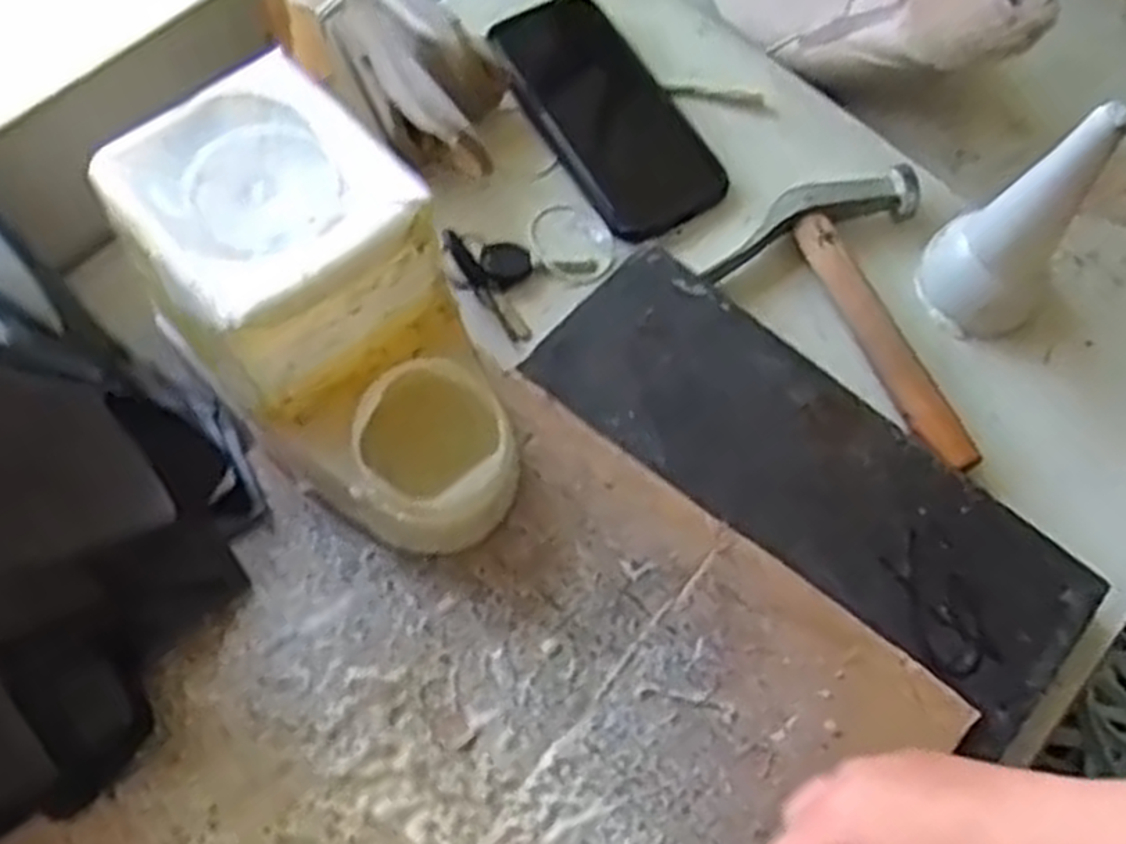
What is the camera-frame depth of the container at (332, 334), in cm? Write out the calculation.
Edges: (204, 88), (469, 548)
True size across the line of sight ≈ 24.3 cm
Size in pixels = √((469 − 204)² + (548 − 88)²) = 531 px
Focal length ≈ 1080 px
Distance = focal length × true size ÷ size in pixels = 1080 × 24.3 ÷ 531 = 49.4 cm
